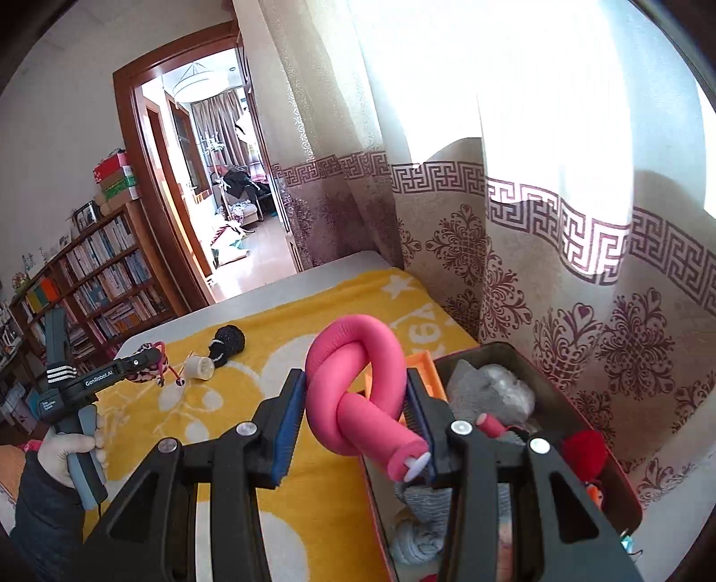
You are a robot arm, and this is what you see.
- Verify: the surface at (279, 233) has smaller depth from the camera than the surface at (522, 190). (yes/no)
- No
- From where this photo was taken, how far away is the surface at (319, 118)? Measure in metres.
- 0.459 meters
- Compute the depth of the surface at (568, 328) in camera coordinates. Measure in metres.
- 0.180 meters
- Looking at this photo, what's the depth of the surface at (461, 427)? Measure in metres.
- 0.074 meters
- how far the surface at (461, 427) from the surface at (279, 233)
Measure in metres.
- 3.761 meters
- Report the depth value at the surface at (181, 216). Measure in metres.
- 2.317 meters
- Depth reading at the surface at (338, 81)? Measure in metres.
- 0.374 meters
